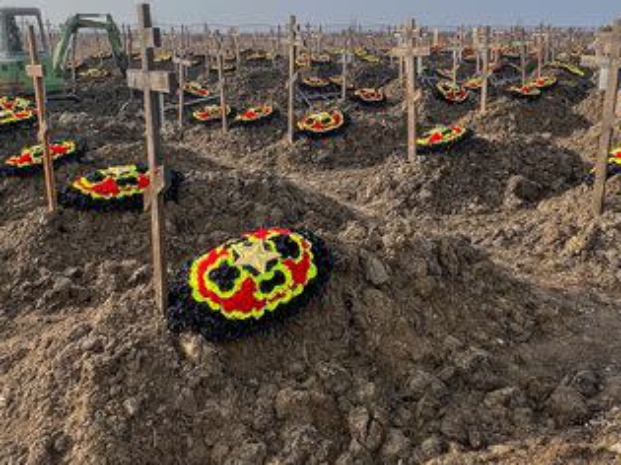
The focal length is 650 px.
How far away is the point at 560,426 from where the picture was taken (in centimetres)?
538

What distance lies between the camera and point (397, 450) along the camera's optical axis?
16.5 feet

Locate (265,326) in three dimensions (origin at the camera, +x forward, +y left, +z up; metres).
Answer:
(5.72, 0.39, -0.76)

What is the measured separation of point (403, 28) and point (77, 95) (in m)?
12.9

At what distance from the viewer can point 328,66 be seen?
101 feet

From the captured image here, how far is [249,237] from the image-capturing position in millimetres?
6229

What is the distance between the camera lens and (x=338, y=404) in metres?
5.37

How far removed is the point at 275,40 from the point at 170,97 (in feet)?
39.9

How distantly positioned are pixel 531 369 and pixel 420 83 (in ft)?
60.2

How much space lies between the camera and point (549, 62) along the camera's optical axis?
1128 inches

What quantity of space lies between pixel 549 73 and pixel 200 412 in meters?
23.1

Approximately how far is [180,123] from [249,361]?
1443 centimetres

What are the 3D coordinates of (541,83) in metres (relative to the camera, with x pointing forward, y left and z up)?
(19.83, -7.21, 4.73)

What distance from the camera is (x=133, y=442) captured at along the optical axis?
15.9 ft

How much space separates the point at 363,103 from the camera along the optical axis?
20.4 m

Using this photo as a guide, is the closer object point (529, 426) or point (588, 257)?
point (529, 426)

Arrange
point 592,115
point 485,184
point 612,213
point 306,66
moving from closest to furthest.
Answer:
1. point 612,213
2. point 485,184
3. point 592,115
4. point 306,66

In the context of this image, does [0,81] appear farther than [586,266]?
Yes

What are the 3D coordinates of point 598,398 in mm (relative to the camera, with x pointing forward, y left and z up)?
(5731, -2420, -1353)

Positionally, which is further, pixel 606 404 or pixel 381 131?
pixel 381 131

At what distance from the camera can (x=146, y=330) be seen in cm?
563

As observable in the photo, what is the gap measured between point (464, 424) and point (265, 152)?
1167 centimetres

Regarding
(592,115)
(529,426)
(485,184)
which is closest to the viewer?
(529,426)
